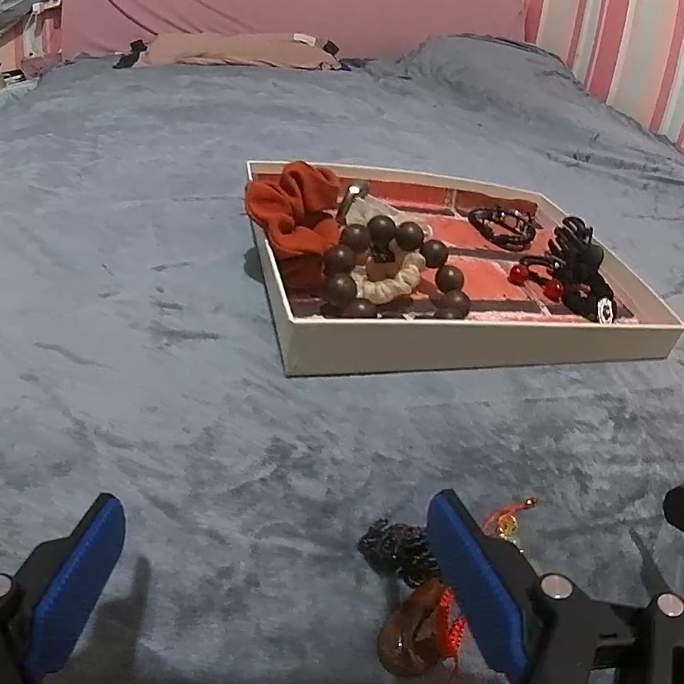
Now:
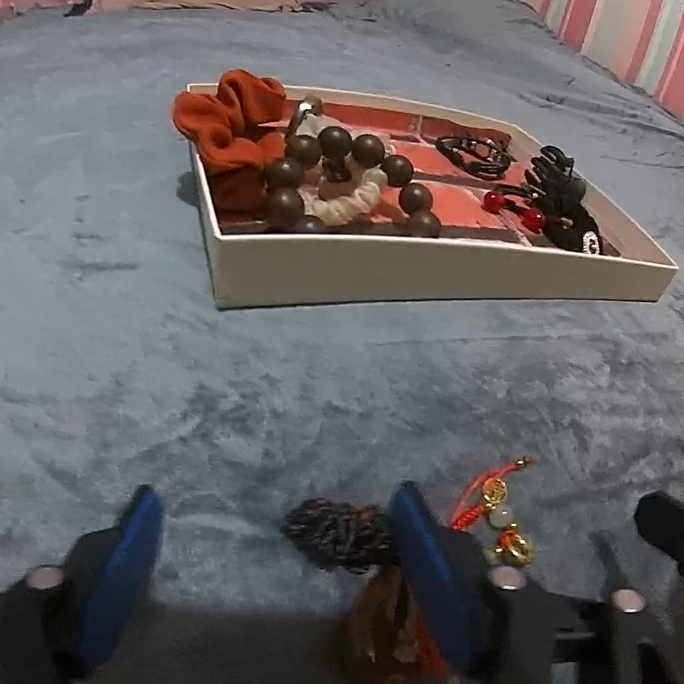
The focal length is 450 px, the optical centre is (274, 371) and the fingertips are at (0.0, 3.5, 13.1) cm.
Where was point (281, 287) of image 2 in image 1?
[340, 361]
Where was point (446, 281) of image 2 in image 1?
[473, 354]
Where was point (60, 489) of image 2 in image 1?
[163, 517]
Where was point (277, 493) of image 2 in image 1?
[336, 522]
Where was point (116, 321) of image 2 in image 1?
[203, 384]
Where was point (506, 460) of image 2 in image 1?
[517, 501]
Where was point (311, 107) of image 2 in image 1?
[359, 190]
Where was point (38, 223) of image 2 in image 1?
[122, 288]
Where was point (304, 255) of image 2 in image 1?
[359, 336]
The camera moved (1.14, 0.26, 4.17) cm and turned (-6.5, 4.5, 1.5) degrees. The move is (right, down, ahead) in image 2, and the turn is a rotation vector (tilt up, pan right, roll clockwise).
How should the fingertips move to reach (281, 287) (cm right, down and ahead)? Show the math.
Same point in image 1: (340, 361)
Lens distortion: small
With the camera's turn undone = (340, 361) rotated by (6.5, -4.5, -1.5) degrees = (304, 309)
Disparity in x = 304 − 281 = 23 px
Pixels from centre = 304 − 274 = 30 px
Depth = (focal length × move right − pixels from centre × move ahead) / disparity = (450 × 1.14 − 30 × 4.17) / 23 = (513 − 125.1) / 23 = 387.9 / 23 = 16.9 cm
Right of the camera = (x − centre x) × depth / focal length = (281 − 274) × 16.9 / 450 = 0.3 cm
Down from the camera = (y − centre y) × depth / focal length = (287 − 371) × 16.9 / 450 = -3.2 cm
From the fingertips = (right, down, depth) − fingertips = (0.3, -3.2, 16.9) − (0.0, 3.5, 13.1) = (0.3, -6.7, 3.8) cm
Between the fingers? no
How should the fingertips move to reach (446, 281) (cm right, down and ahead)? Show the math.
Same point in image 1: (473, 354)
Lens distortion: too large to triangulate
Depth by eye ≈ 19.2 cm
Right of the camera ≈ 7.9 cm
Down from the camera ≈ -4.1 cm
From the fingertips = (right, down, depth) − fingertips = (7.9, -4.1, 19.2) − (0.0, 3.5, 13.1) = (7.9, -7.6, 6.1) cm
Between the fingers? no
